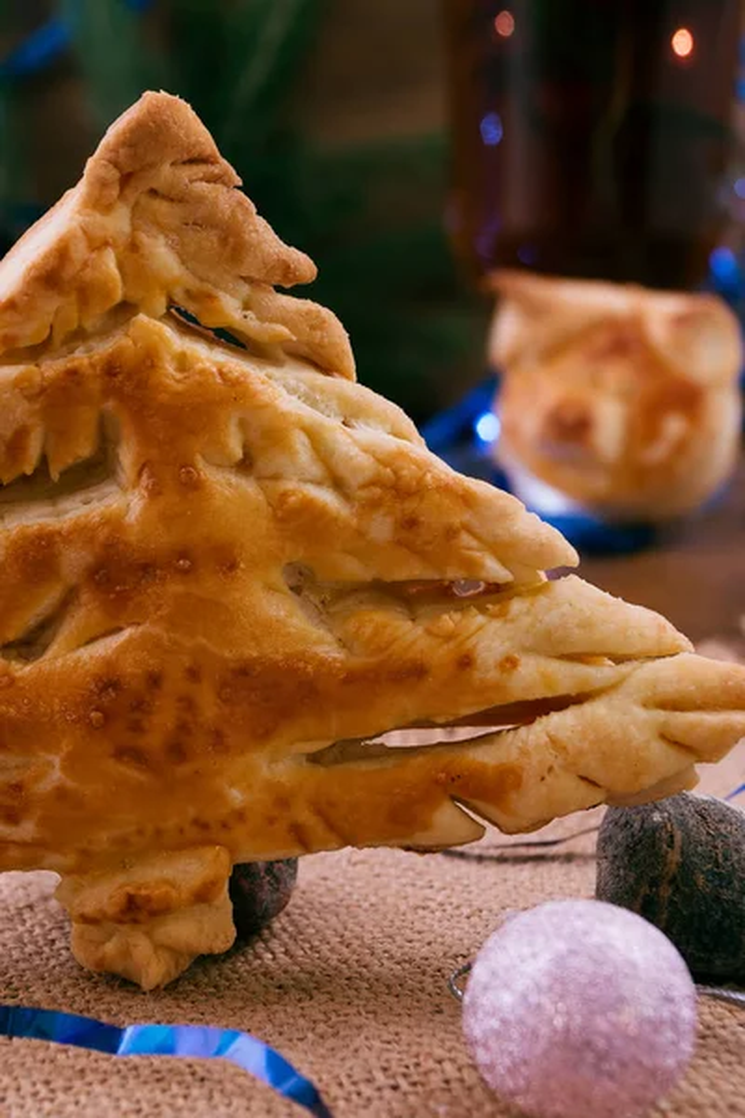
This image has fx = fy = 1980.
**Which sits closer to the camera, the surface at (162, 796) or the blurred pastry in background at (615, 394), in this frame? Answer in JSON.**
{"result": "surface at (162, 796)"}

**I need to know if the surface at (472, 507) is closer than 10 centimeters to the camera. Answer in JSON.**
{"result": false}

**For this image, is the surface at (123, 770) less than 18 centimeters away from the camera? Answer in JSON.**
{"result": false}

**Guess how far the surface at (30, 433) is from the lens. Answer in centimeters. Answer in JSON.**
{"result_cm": 33.0}

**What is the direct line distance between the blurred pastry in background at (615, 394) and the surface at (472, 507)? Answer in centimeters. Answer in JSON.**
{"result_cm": 30.8}

